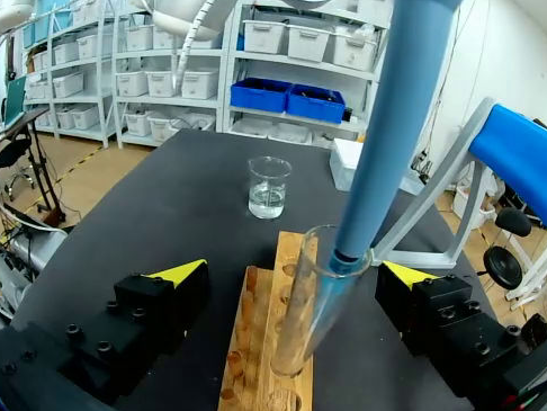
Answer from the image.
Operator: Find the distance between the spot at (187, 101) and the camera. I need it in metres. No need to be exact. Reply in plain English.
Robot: The spot at (187, 101) lies at roughly 1.7m from the camera.
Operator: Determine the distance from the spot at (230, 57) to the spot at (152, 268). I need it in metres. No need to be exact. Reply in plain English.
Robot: distance from the spot at (230, 57) to the spot at (152, 268) is roughly 1.7m
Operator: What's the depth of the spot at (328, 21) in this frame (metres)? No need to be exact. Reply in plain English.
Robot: The image puts the spot at (328, 21) at a depth of 1.5m.
